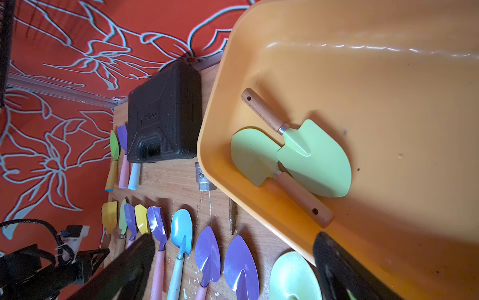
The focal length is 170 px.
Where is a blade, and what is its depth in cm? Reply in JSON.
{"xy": [255, 149], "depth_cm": 28.6}
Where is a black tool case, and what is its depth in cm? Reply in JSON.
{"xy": [163, 126], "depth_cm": 35.5}
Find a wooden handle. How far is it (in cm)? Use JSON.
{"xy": [310, 203], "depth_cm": 21.0}
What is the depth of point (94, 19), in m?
0.308
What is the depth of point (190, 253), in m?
0.372
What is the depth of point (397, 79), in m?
0.190
